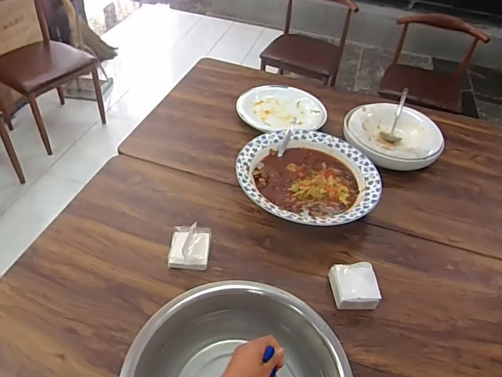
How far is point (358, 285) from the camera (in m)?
0.862
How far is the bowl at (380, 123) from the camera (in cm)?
128.3
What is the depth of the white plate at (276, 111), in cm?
137.5
